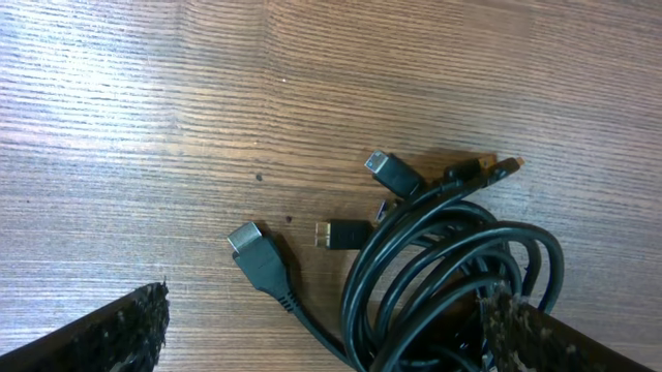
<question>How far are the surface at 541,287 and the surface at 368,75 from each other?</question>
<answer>16.1 cm</answer>
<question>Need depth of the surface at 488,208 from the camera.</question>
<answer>18.5 cm</answer>
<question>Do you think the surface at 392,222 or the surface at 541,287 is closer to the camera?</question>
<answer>The surface at 392,222</answer>
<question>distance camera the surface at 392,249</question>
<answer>15.1 cm</answer>
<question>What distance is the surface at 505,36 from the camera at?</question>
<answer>17.2 cm</answer>
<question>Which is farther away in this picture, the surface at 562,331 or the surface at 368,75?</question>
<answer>The surface at 368,75</answer>
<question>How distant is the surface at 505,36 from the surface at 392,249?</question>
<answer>12.4 cm</answer>
